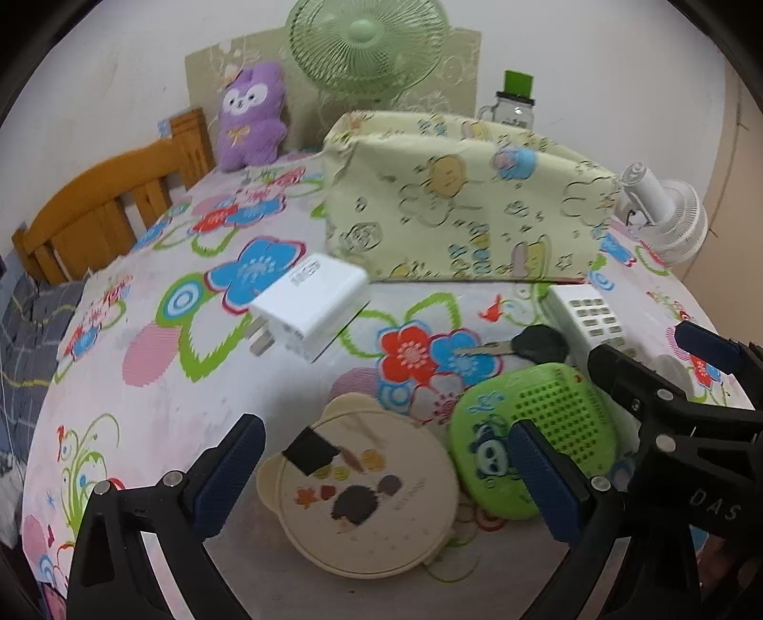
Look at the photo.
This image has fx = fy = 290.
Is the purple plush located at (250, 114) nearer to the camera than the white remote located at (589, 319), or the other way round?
the white remote
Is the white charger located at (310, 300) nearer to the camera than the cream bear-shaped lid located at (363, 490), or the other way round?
the cream bear-shaped lid
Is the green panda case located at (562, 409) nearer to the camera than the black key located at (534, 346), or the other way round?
the green panda case
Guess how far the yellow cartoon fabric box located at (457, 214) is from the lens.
155 millimeters
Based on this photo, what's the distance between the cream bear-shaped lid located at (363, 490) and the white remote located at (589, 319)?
162 millimeters
